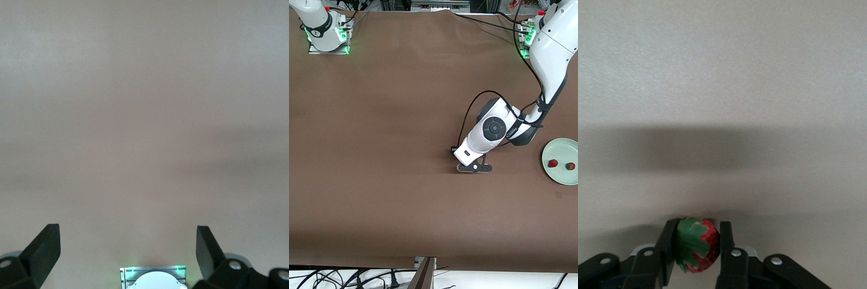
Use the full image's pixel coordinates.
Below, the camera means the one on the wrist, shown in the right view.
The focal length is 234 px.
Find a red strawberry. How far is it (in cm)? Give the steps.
Location: (698, 247)
Edge pixels: (697, 219), (697, 272)
Size in the image = 272 − 219 = 53 px
Actual size ≈ 3.1 cm
Distance from the camera = focal length × actual size ÷ size in the image = 234 × 3.1 ÷ 53 = 13.7 cm
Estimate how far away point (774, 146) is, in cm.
16.0
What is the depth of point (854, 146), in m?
0.168
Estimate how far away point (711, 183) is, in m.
0.157
